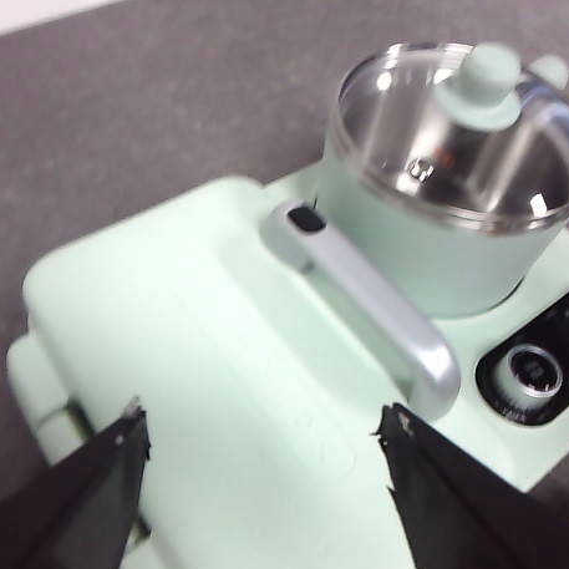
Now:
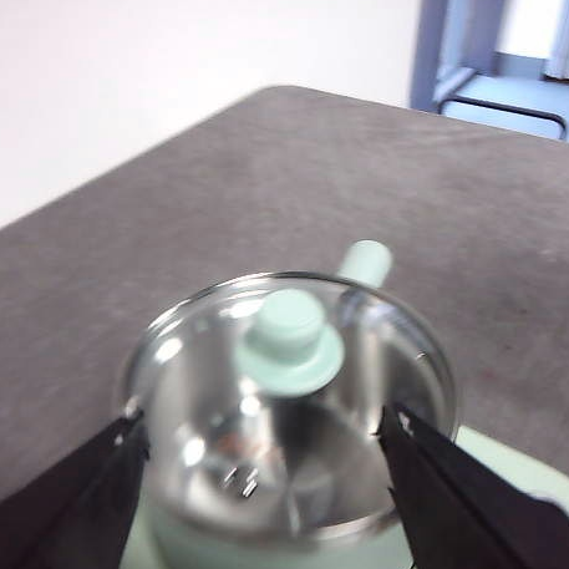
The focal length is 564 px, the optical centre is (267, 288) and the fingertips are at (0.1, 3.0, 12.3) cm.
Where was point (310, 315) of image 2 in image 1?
[512, 67]
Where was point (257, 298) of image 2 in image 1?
[457, 60]
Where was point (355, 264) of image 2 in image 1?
[544, 66]
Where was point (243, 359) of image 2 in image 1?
[441, 97]
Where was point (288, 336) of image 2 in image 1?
[488, 79]
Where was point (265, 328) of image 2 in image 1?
[473, 69]
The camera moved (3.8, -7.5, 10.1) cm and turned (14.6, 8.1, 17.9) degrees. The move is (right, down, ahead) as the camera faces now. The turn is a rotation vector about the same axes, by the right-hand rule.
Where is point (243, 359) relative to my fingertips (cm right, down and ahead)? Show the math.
In image 1: (441, 97)
Lens distortion: small
Without the rotation = (441, 97) rotated by (-14.6, -8.1, -17.9) degrees = (311, 220)
Disparity in y = 220 - 359 = -139 px
Pixels from centre = 220 - 288 = -68 px
Depth = (focal length · move down - pixels from centre · move ahead) / disparity = (564 · (-7.5) - (-68) · 10.1) / (-139) = (-4230 - (-686.8)) / (-139) = -3543.2 / (-139) = 25.5 cm
Right of the camera = (x - centre x) · depth / focal length = (243 - 267) · 25.5 / 564 = -1.1 cm
Down from the camera = (y - centre y) · depth / focal length = (359 - 288) · 25.5 / 564 = 3.2 cm
From the fingertips = (right, down, depth) - fingertips = (-1.1, 3.2, 25.5) - (0.1, 3.0, 12.3) = (-1.2, 0.2, 13.2) cm
Between the fingers? no
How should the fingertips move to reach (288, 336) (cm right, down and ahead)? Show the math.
In image 1: (488, 79)
Lens distortion: small
Without the rotation = (488, 79) rotated by (-14.6, -8.1, -17.9) degrees = (344, 195)
Disparity in y = 195 - 336 = -141 px
Pixels from centre = 195 - 288 = -93 px
Depth = (focal length · move down - pixels from centre · move ahead) / disparity = (564 · (-7.5) - (-93) · 10.1) / (-141) = (-4230 - (-939.3)) / (-141) = -3290.7 / (-141) = 23.3 cm
Right of the camera = (x - centre x) · depth / focal length = (288 - 267) · 23.3 / 564 = 0.9 cm
Down from the camera = (y - centre y) · depth / focal length = (336 - 288) · 23.3 / 564 = 2.0 cm
From the fingertips = (right, down, depth) - fingertips = (0.9, 2.0, 23.3) - (0.1, 3.0, 12.3) = (0.8, -1.0, 11.0) cm
Between the fingers? no
